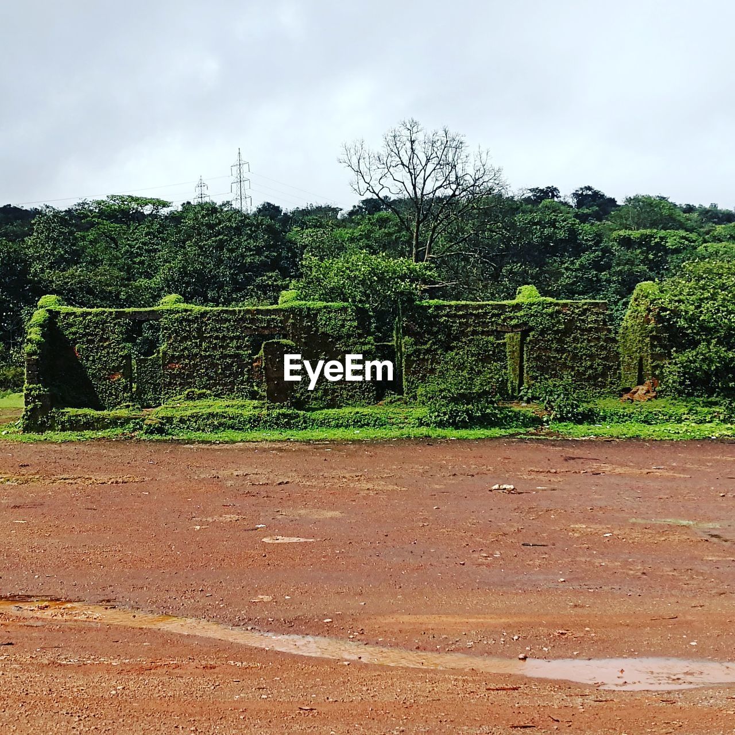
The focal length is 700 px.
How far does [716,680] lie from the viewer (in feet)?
17.0

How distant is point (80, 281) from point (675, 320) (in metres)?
24.8

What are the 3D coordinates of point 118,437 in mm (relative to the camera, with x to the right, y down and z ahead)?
(-6067, 1714, 17156)

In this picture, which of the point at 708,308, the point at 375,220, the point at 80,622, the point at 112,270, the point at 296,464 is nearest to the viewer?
the point at 80,622

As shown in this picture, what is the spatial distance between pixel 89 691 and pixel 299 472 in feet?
26.9

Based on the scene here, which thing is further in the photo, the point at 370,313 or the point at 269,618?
the point at 370,313

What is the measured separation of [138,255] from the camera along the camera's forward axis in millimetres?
38938

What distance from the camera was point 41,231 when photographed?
3669 cm

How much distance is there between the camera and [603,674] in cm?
534

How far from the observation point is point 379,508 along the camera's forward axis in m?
10.3

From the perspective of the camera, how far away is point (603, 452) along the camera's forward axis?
48.0ft

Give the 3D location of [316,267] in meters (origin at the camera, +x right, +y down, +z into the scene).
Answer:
(-1.76, -3.42, 24.16)

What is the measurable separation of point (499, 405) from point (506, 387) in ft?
3.31

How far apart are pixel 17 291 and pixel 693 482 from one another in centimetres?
3057

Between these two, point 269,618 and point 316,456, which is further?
point 316,456

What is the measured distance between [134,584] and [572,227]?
45.4 meters

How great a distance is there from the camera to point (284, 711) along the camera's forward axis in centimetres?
464

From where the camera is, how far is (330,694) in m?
4.91

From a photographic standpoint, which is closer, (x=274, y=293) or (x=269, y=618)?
(x=269, y=618)

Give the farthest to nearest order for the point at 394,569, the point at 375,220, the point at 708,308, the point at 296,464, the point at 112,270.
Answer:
the point at 375,220
the point at 112,270
the point at 708,308
the point at 296,464
the point at 394,569

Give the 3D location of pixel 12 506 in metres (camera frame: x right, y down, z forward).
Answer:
(-5.24, 2.06, 10.41)

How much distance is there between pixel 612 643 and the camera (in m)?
5.83

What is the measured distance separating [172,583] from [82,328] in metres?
14.3
